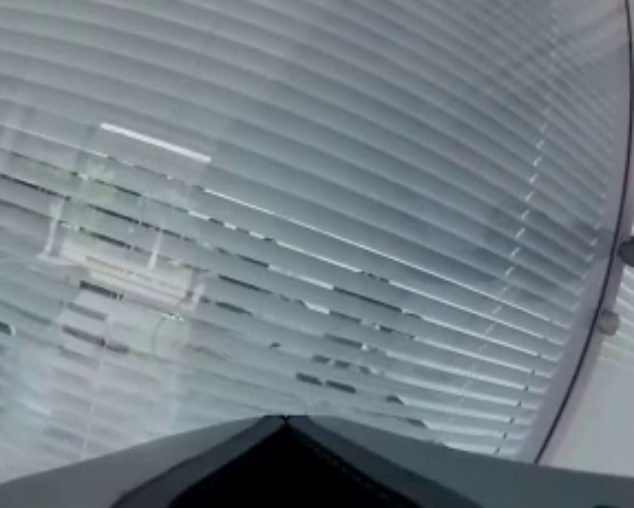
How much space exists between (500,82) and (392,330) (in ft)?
0.952

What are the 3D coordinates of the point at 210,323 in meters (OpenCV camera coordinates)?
(-0.085, 0.057, 0.256)

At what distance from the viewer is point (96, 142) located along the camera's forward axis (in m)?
0.220

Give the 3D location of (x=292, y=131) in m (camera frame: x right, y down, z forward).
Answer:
(-0.019, -0.101, 0.264)

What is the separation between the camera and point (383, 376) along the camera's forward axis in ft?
1.001

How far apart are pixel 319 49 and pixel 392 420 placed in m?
0.356

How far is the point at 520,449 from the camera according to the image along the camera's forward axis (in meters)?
0.374

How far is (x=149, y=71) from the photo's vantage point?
0.746 feet

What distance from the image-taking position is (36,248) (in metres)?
0.211

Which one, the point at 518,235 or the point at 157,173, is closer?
the point at 157,173

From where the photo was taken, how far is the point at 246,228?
10.21 inches

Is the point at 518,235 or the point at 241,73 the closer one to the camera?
the point at 241,73

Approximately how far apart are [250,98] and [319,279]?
0.527 ft

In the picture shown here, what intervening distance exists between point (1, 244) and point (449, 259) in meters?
0.400

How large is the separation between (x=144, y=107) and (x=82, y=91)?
0.055m

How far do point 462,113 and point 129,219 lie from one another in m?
0.324

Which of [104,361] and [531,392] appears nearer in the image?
[104,361]

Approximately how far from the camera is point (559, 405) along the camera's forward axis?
383 millimetres

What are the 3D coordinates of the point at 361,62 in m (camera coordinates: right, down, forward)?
(0.042, -0.172, 0.278)

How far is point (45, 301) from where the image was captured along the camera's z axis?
21.5 cm

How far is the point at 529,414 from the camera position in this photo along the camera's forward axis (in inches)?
14.69
